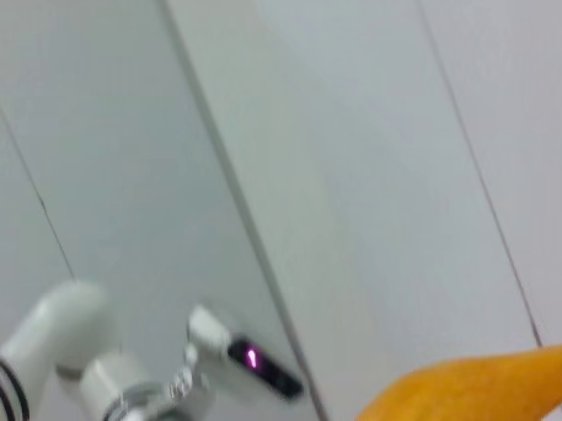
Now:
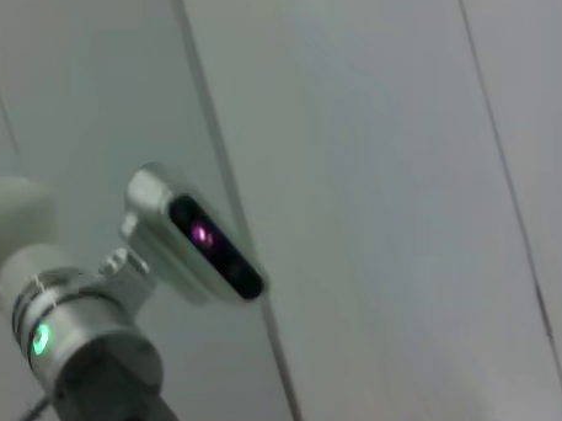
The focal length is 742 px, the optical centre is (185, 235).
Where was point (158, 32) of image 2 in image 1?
[147, 35]
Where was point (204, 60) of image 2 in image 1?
[195, 60]
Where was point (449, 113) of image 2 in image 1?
[433, 147]
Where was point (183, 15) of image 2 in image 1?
[170, 16]
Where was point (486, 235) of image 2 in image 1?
[473, 251]
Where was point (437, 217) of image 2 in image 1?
[428, 229]
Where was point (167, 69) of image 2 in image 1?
[160, 70]
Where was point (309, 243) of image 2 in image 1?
[310, 234]
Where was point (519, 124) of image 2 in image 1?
[495, 167]
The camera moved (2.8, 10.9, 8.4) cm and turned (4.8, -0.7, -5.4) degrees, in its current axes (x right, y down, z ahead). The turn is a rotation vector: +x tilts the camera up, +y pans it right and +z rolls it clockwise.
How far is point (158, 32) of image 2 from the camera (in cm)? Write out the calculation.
In image 1: (147, 35)
Lens distortion: small
Without the rotation = (147, 35) rotated by (-4.8, 0.7, 5.4) degrees = (172, 98)
Shift in y = 98 - 32 = 66 px
Pixels from centre = 98 - 235 = -137 px
Depth = (focal length * move down - pixels from centre * move ahead) / shift = (742 * 10.9 - (-137) * 8.4) / 66 = (8087.8 - (-1150.8)) / 66 = 9238.6 / 66 = 140.0 cm
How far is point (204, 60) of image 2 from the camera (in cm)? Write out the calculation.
In image 1: (195, 60)
Lens distortion: small
Without the rotation = (195, 60) rotated by (-4.8, 0.7, 5.4) degrees = (217, 126)
Shift in y = 126 - 60 = 66 px
Pixels from centre = 126 - 235 = -109 px
Depth = (focal length * move down - pixels from centre * move ahead) / shift = (742 * 10.9 - (-109) * 8.4) / 66 = (8087.8 - (-915.6)) / 66 = 9003.4 / 66 = 136.4 cm
